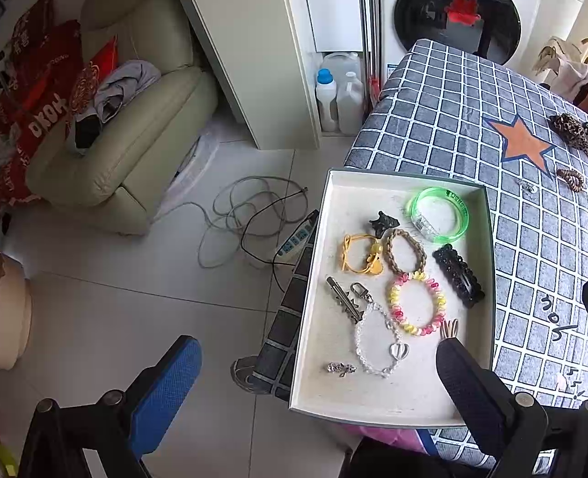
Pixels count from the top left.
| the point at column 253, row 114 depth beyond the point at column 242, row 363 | 66cm |
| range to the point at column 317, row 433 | 73cm |
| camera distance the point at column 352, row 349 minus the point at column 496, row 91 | -12cm |
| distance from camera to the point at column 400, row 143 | 40cm |
